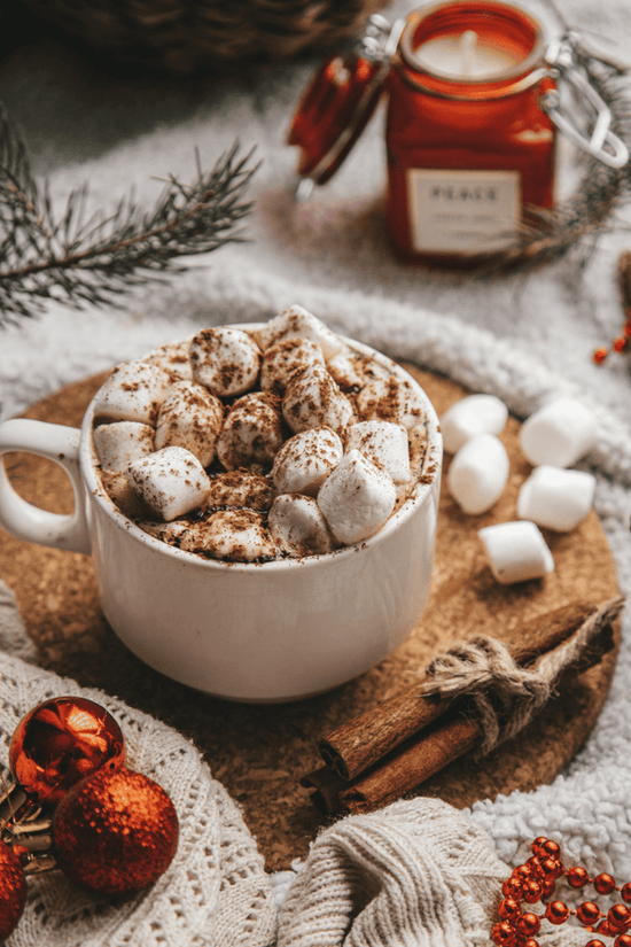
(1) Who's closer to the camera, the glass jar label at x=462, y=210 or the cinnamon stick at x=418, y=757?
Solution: the cinnamon stick
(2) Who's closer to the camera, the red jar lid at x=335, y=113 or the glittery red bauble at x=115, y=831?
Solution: the glittery red bauble
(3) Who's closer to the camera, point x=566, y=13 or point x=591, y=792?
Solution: point x=591, y=792
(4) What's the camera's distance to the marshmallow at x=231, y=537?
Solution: 366 mm
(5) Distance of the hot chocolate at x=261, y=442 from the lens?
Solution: 391 mm
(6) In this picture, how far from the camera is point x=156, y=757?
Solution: 389 mm
